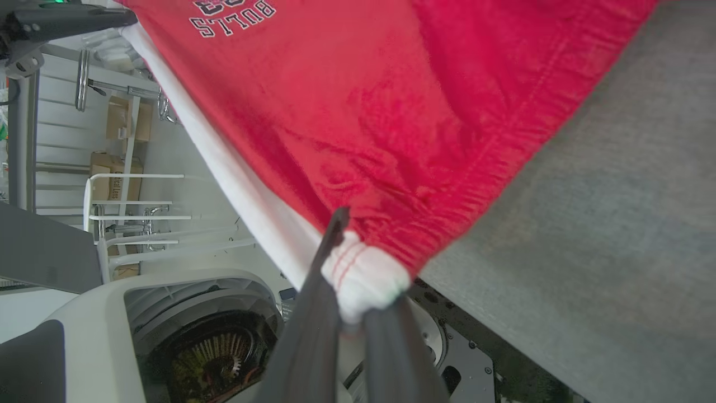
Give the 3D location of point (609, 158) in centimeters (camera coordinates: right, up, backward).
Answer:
(10.7, 1.8, -11.2)

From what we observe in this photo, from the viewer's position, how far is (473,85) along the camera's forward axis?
128 mm

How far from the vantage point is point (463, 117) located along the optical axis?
128 mm

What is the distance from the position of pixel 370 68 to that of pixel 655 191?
0.457ft

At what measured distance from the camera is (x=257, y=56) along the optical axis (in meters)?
0.189

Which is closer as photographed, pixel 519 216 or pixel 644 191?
pixel 644 191

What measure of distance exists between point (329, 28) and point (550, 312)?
0.650 ft

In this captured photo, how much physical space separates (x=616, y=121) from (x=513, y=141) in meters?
0.043

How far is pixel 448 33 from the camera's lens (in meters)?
0.134

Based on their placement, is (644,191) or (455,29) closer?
(644,191)

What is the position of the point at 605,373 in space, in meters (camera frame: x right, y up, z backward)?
(0.109, -0.076, -0.112)

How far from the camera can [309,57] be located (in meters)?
0.170

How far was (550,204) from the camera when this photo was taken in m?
0.126

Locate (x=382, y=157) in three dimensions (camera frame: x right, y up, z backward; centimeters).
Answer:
(1.4, 2.2, -14.2)

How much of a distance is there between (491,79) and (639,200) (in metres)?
0.079

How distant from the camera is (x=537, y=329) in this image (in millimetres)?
129

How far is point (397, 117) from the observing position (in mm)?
142

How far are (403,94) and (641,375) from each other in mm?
163

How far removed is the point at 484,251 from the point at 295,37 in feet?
0.580

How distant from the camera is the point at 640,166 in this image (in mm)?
106
